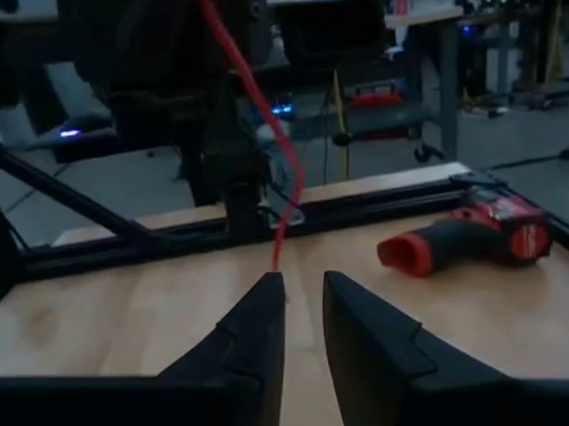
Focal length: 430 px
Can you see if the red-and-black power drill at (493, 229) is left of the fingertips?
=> no
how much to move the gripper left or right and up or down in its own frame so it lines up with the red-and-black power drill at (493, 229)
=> 23.6 centimeters right, then 11.7 centimeters down.
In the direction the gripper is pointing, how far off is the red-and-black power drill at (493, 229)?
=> 32.6 centimeters forward.
